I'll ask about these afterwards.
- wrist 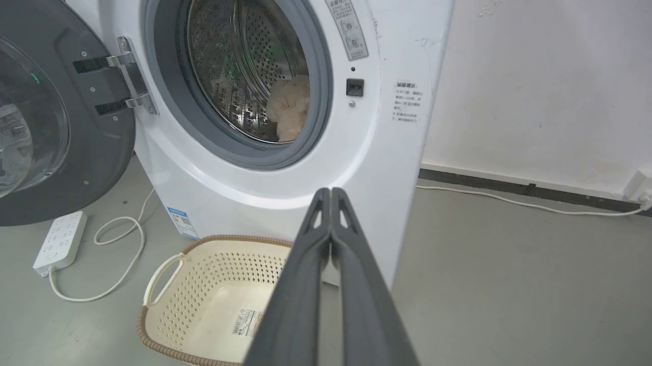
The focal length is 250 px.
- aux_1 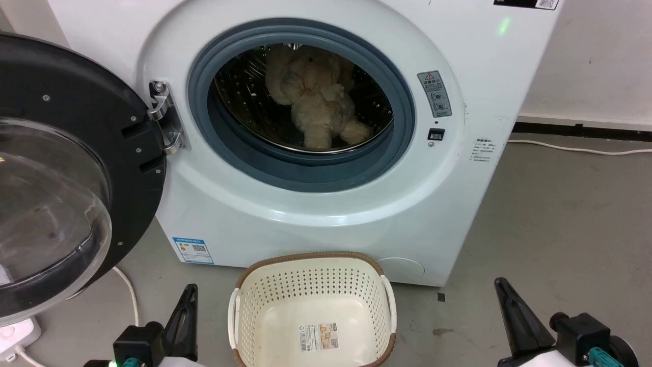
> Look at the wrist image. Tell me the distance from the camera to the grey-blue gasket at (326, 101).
It's 13.7 inches away.
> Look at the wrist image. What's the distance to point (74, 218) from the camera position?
32.1 inches from the camera.
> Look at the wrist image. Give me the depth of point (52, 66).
Depth: 14.5 inches.
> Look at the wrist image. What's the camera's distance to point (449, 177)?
I'd estimate 35.2 inches.
